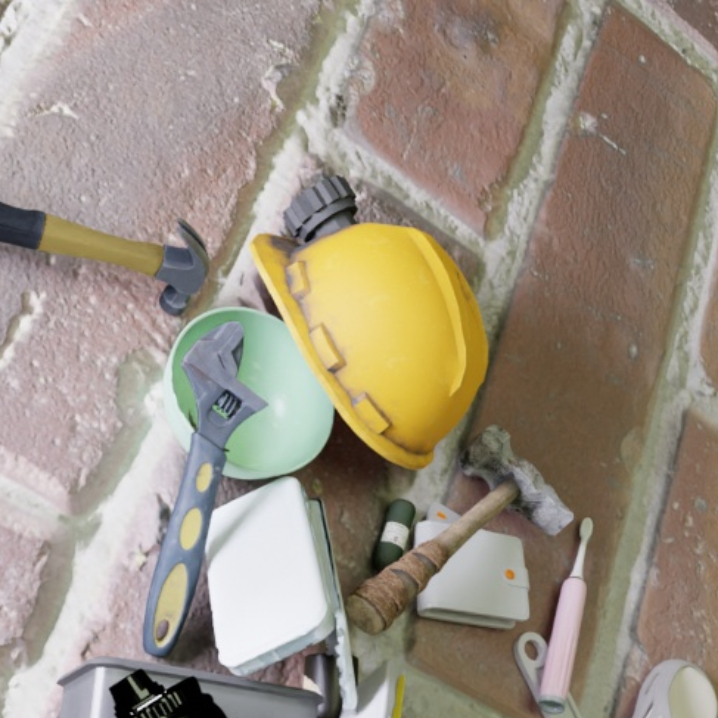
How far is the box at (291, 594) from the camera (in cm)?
109.4
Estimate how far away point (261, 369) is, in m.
1.115
